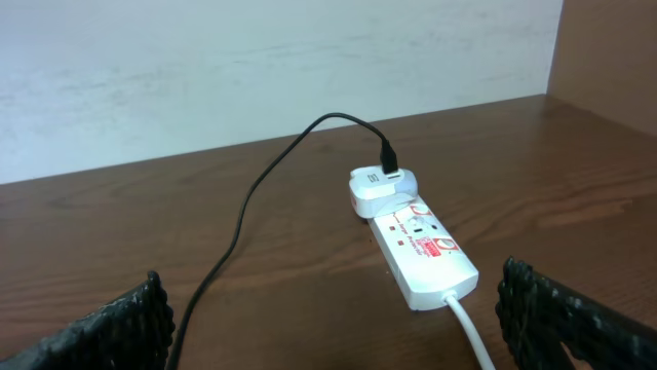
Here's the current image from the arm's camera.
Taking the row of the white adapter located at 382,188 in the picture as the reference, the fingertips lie below it.
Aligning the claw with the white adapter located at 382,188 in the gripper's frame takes 55mm to the right and 72mm down.
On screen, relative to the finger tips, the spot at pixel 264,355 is lower.
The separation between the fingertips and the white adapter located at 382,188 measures 248mm.
